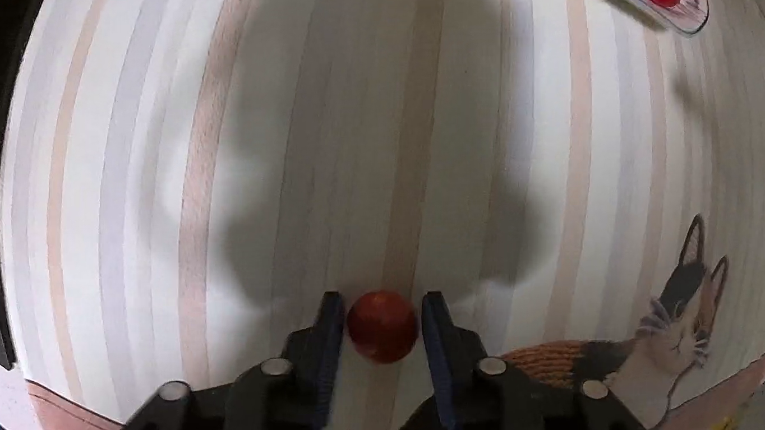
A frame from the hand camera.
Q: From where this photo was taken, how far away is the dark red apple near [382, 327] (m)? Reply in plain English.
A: The dark red apple near [382, 327] lies at roughly 0.115 metres from the camera.
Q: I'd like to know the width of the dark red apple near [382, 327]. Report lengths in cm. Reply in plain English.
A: To grasp the dark red apple near [382, 327], the gripper must open about 2.6 centimetres.
